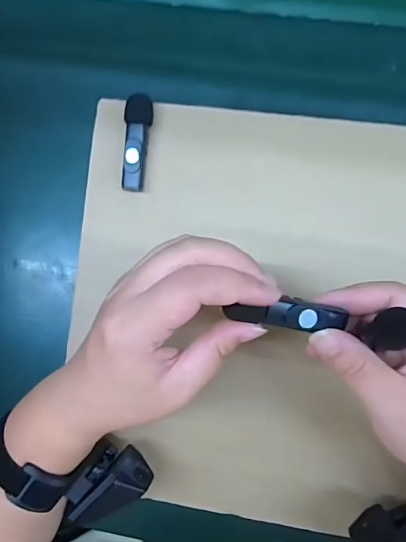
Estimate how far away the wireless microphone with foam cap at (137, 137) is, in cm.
30.2
